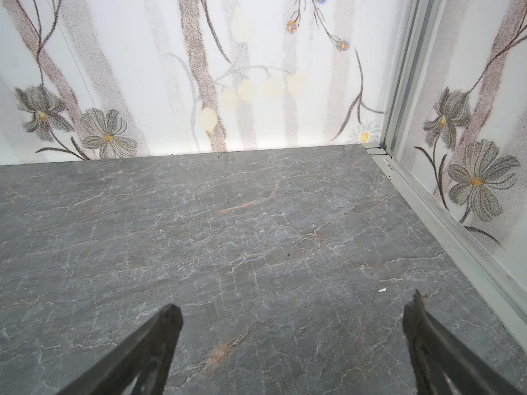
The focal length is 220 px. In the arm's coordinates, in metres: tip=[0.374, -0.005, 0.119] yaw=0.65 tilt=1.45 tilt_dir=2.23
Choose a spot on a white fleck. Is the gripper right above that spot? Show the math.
White fleck: at (382, 290)
Spot straight below the gripper: below the picture
Gap right in the picture ≈ 0.090 m
Gap up in the picture ≈ 0.080 m
Picture right, in the arm's axes = (cos(yaw), sin(yaw)) = (cos(0.65), sin(0.65)) = (0.796, 0.605)
Picture up, in the arm's axes = (-sin(yaw), cos(yaw)) = (-0.605, 0.796)
Move = gap right × picture right + gap up × picture up = 0.090 × (0.796, 0.605) + 0.080 × (-0.605, 0.796) = (0.023, 0.118) m
New position = tip + move = (0.374, -0.005) + (0.023, 0.118) = (0.397, 0.113) m
Distance to move = √(0.023² + 0.118²) = 0.120 m
Lined up (within 0.02 m)? 0.120 ≥ 0.02, so no
